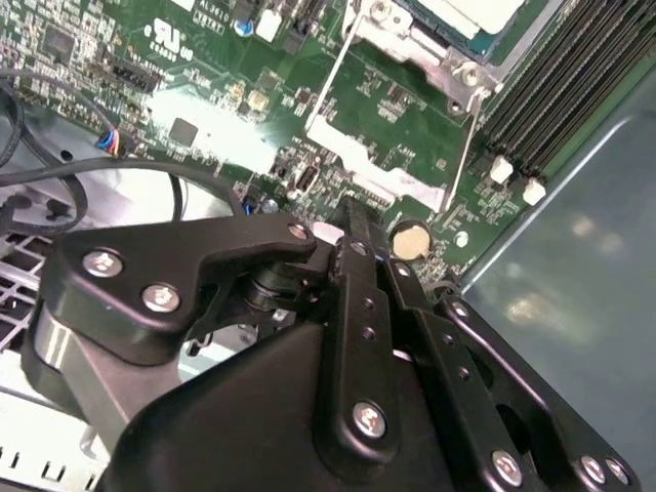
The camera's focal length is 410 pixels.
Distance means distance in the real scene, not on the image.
Measured point to point, the point at (x=601, y=382) and the point at (x=413, y=338) are 8.6 cm apart.
Measured from the camera, the farther of the point at (x=431, y=93) and the point at (x=413, y=338) is the point at (x=431, y=93).
Looking at the point at (x=64, y=257) and the point at (x=520, y=339), the one further back is the point at (x=520, y=339).
